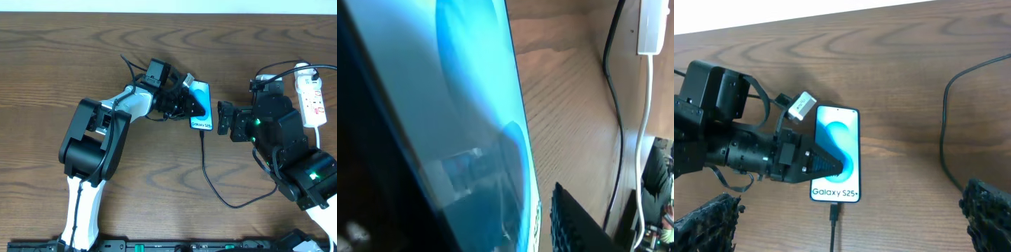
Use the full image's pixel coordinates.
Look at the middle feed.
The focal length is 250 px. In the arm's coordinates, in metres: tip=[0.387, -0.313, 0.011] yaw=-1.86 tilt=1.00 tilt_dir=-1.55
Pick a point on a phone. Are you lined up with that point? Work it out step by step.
Phone: at (470, 92)
Spot straight below the gripper: (510, 201)
Gap right in the picture ≈ -0.019 m
Gap up in the picture ≈ 0.043 m
Picture right, in the arm's axes = (cos(yaw), sin(yaw)) = (cos(-1.86), sin(-1.86)) = (-0.285, -0.958)
Picture up, in the arm's axes = (-sin(yaw), cos(yaw)) = (0.958, -0.285)
Move = gap right * picture right + gap up * picture up = -0.019 * (-0.285, -0.958) + 0.043 * (0.958, -0.285) = (0.047, 0.006) m
New position = tip + move = (0.387, -0.313) + (0.047, 0.006) = (0.434, -0.307) m
Length of the move = sqrt(0.047^2 + 0.006^2) = 0.047 m
Lined up (within 0.02 m)? 0.047 >= 0.02, so no
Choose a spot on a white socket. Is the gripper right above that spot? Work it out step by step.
White socket: at (654, 16)
Spot straight below the gripper: (510, 201)
Gap right in the picture ≈ 0.282 m
Gap up in the picture ≈ 0.112 m
Picture right, in the arm's axes = (cos(yaw), sin(yaw)) = (cos(-1.86), sin(-1.86)) = (-0.285, -0.958)
Picture up, in the arm's axes = (-sin(yaw), cos(yaw)) = (0.958, -0.285)
Move = gap right * picture right + gap up * picture up = 0.282 * (-0.285, -0.958) + 0.112 * (0.958, -0.285) = (0.027, -0.302) m
New position = tip + move = (0.387, -0.313) + (0.027, -0.302) = (0.414, -0.615) m
Length of the move = sqrt(0.027^2 + (-0.302)^2) = 0.303 m
Lined up (within 0.02 m)? 0.303 >= 0.02, so no
